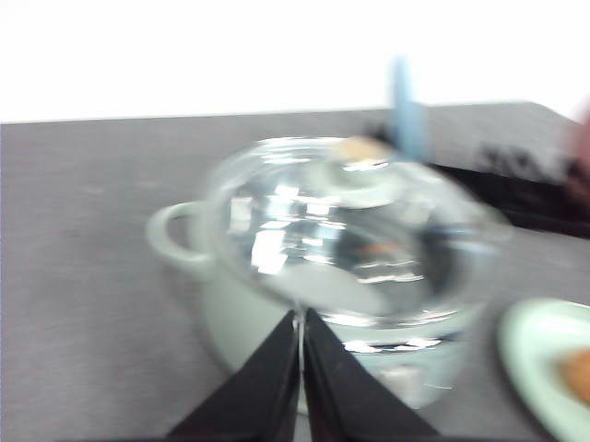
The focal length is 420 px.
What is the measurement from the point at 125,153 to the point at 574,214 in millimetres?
694

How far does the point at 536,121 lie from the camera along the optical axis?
39.63 inches

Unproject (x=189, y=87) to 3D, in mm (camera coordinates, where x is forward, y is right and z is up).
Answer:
(734, -205, 231)

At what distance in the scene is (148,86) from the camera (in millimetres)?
702

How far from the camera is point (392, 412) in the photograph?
77 mm

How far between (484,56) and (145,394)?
981 mm

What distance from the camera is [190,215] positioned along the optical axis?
0.35 meters

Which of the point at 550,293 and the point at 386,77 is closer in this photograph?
the point at 550,293

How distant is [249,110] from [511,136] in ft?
1.84

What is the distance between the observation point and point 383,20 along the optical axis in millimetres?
809

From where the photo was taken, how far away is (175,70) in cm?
70.6

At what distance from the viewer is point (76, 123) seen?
68.1cm

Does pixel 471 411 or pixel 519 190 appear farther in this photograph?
pixel 519 190

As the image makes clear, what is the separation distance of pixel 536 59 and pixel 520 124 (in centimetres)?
20.7

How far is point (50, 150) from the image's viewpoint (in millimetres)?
612

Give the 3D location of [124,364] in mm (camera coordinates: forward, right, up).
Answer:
(367, -158, -126)

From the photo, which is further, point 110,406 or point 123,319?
point 123,319

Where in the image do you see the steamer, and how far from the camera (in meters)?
(341, 277), 0.400 meters
